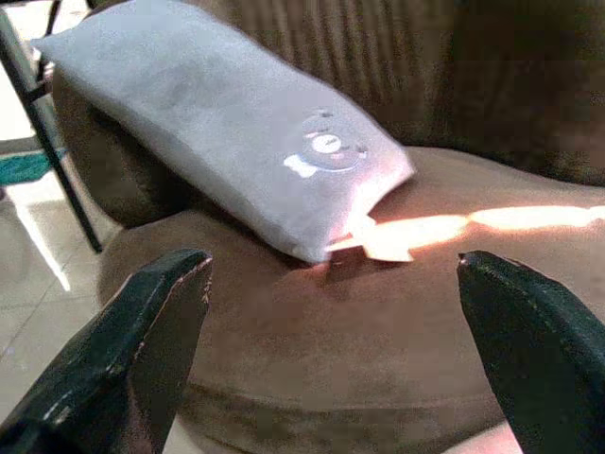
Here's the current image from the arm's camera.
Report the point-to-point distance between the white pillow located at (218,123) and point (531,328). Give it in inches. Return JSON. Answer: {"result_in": 15.2}
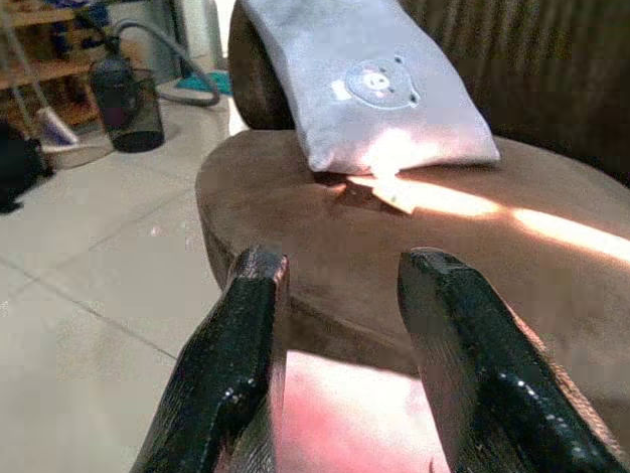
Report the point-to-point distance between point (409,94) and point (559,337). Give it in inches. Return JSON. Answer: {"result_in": 11.3}
